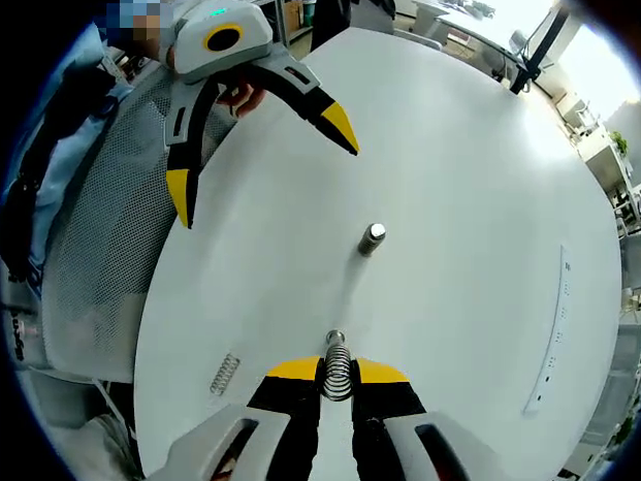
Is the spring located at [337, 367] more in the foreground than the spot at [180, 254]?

yes

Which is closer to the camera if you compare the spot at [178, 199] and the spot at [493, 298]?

the spot at [178, 199]

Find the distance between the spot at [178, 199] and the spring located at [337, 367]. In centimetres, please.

about 16.1 centimetres

